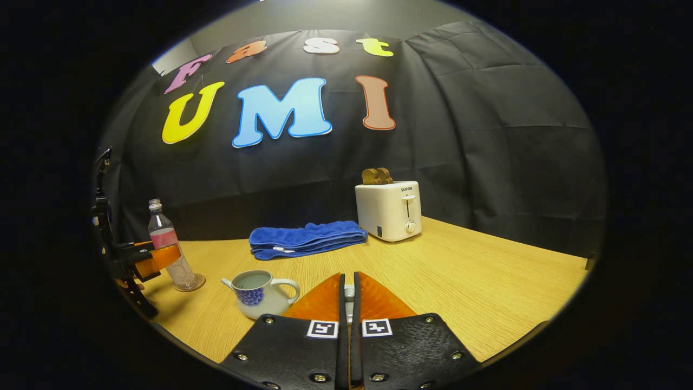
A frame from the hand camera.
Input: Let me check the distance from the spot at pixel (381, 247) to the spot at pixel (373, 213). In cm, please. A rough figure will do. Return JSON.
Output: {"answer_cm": 11}
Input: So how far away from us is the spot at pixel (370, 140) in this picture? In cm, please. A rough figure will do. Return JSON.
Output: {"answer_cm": 65}
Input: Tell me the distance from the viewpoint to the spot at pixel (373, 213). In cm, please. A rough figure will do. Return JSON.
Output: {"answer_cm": 47}
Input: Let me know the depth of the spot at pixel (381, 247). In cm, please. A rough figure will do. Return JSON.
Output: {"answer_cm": 40}
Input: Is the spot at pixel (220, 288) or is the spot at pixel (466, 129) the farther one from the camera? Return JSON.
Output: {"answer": "spot at pixel (466, 129)"}
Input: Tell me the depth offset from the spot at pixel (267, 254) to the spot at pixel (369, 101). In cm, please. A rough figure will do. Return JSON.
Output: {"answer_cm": 25}
